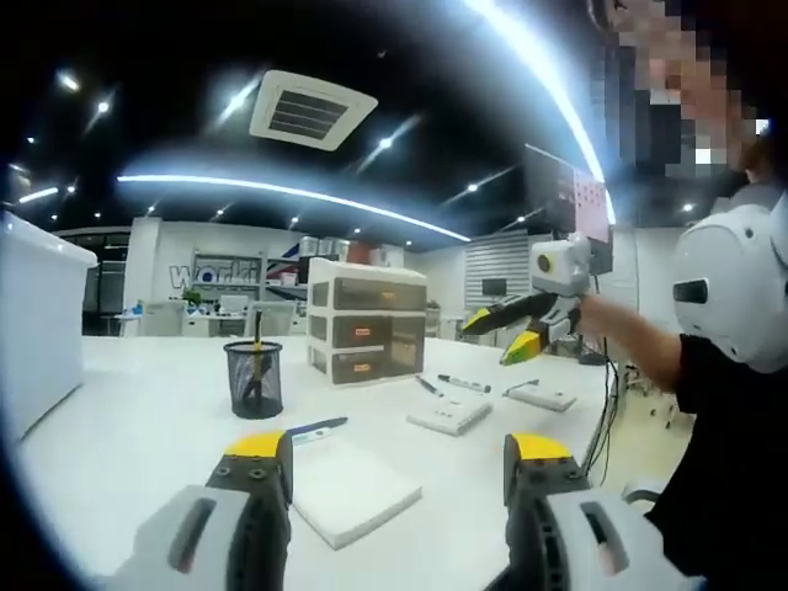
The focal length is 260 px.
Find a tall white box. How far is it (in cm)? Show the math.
Location: (365, 310)
Edge pixels: (366, 266), (366, 381)
Apparent span = 381 - 266 = 115 px
Real span ≈ 22.4 cm
Distance from the camera = focal length * real span / apparent span = 260 * 22.4 / 115 = 50.6 cm
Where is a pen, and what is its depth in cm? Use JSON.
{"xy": [477, 387], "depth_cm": 48.4}
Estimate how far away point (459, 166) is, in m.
3.008
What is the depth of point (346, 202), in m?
3.905
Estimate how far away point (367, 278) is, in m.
0.493
